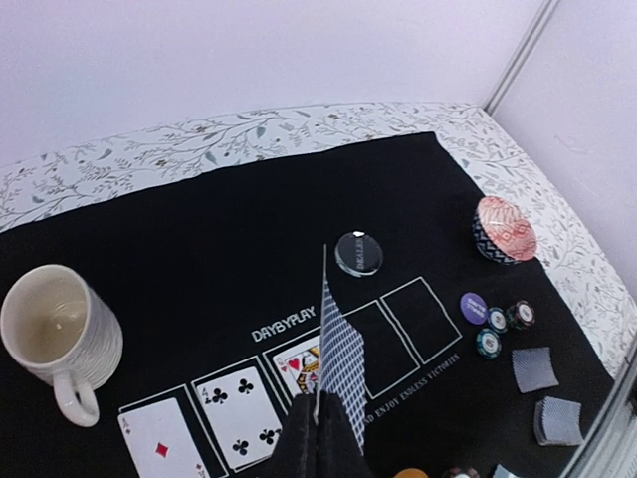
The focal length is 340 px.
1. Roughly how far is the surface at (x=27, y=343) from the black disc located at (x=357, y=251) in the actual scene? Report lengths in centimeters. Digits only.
37.4
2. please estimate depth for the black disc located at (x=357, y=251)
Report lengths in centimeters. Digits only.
41.7
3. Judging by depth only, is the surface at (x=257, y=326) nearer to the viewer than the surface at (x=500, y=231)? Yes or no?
yes
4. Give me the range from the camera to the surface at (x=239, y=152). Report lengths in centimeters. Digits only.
47.6
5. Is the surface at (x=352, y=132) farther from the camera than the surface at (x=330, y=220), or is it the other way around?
surface at (x=352, y=132)
